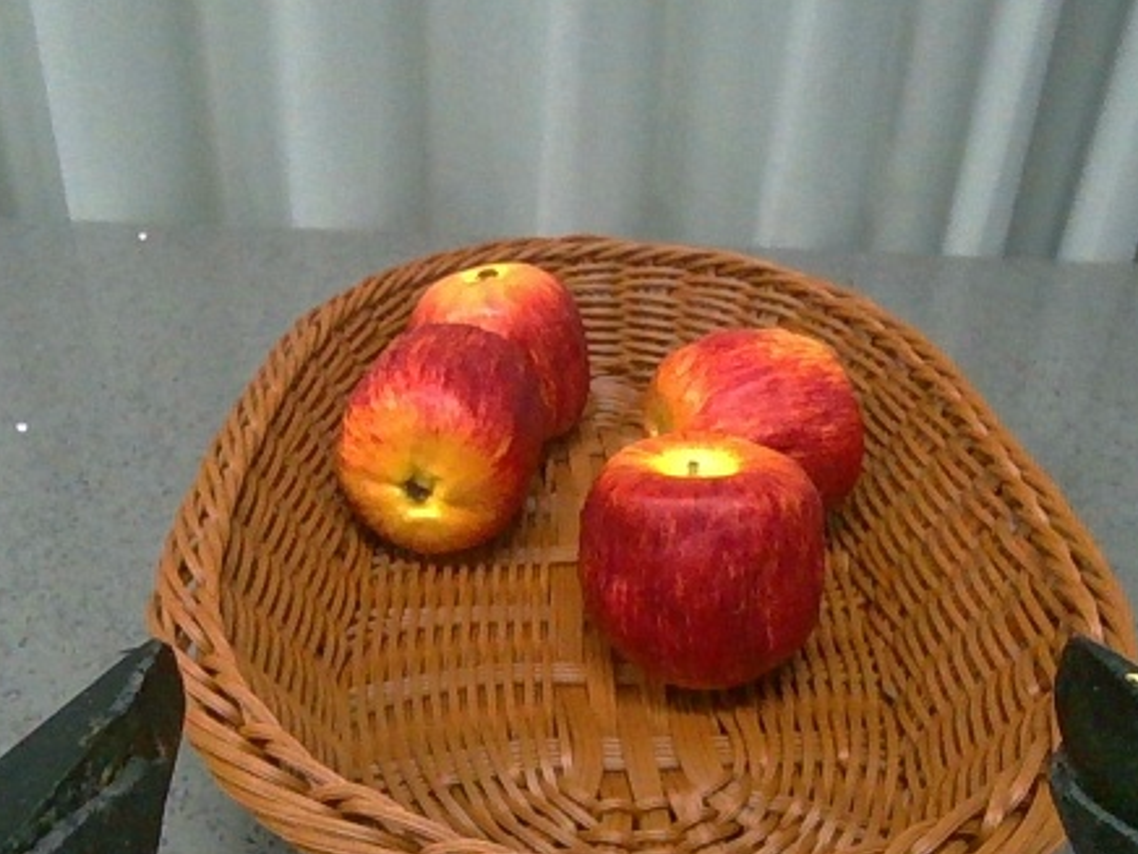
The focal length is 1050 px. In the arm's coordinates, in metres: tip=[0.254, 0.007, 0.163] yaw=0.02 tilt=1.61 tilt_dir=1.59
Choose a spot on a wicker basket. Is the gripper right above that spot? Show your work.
Wicker basket: at (622, 847)
Where the gripper would land: below the picture
Gap right in the picture ≈ 0.022 m
Gap up in the picture ≈ 0.094 m
Picture right, in the arm's axes = (cos(yaw), sin(yaw)) = (cos(0.02), sin(0.02)) = (1.000, 0.020)
Picture up, in the arm's axes = (-sin(yaw), cos(yaw)) = (-0.020, 1.000)
Move = gap right * picture right + gap up * picture up = 0.022 * (1.000, 0.020) + 0.094 * (-0.020, 1.000) = (0.020, 0.094) m
Goal = tip + move = (0.254, 0.007) + (0.020, 0.094) = (0.274, 0.101) m
Length of the move = sqrt(0.020^2 + 0.094^2) = 0.096 m
Lined up (within 0.02 m)? 0.096 >= 0.02, so no
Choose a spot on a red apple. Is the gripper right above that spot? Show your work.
Red apple: at (512, 299)
Where the gripper would land: below the picture
Gap right in the picture ≈ -0.004 m
Gap up in the picture ≈ 0.278 m
Picture right, in the arm's axes = (cos(yaw), sin(yaw)) = (cos(0.02), sin(0.02)) = (1.000, 0.020)
Picture up, in the arm's axes = (-sin(yaw), cos(yaw)) = (-0.020, 1.000)
Move = gap right * picture right + gap up * picture up = -0.004 * (1.000, 0.020) + 0.278 * (-0.020, 1.000) = (-0.010, 0.278) m
Goal = tip + move = (0.254, 0.007) + (-0.010, 0.278) = (0.244, 0.285) m
Length of the move = sqrt((-0.010)^2 + 0.278^2) = 0.278 m
Lined up (within 0.02 m)? 0.278 >= 0.02, so no
